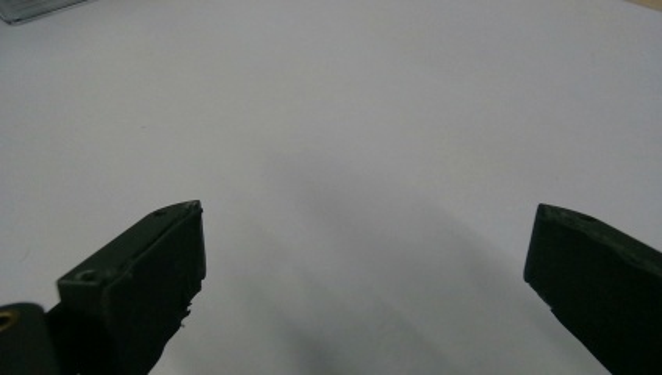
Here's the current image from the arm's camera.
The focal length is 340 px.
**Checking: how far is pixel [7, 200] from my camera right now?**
Approximately 163 mm.

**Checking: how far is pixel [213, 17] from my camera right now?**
Approximately 265 mm.

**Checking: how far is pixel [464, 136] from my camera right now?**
Approximately 190 mm.

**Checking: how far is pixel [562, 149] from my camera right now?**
Approximately 185 mm.

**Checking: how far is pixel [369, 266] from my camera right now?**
Approximately 144 mm.

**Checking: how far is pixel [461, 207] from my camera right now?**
Approximately 162 mm.

